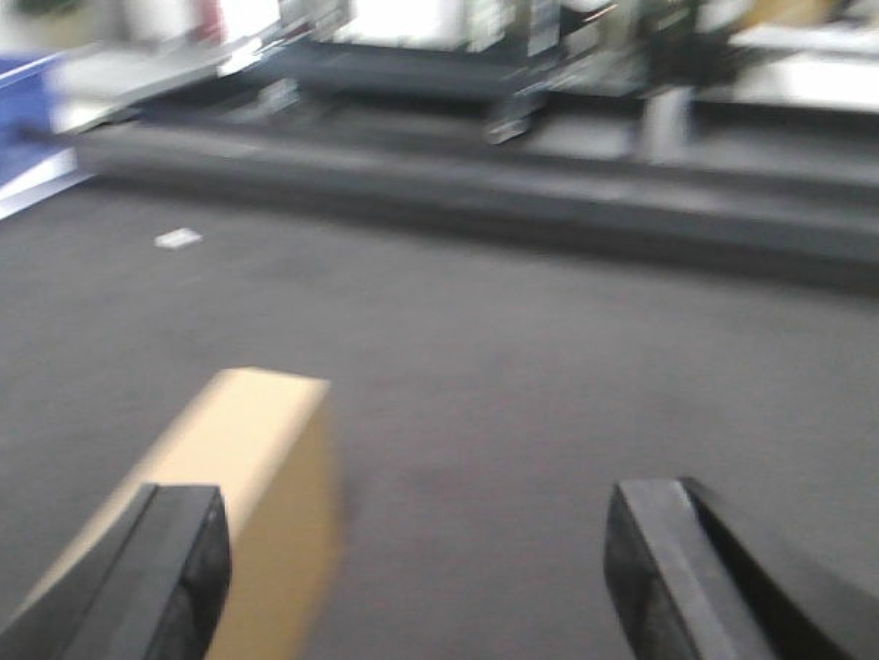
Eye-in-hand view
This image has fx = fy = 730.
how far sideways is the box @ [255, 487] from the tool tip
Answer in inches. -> left: 2.9 inches
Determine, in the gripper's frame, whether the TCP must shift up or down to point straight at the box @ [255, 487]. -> down
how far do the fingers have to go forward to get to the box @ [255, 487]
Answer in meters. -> 0.205 meters
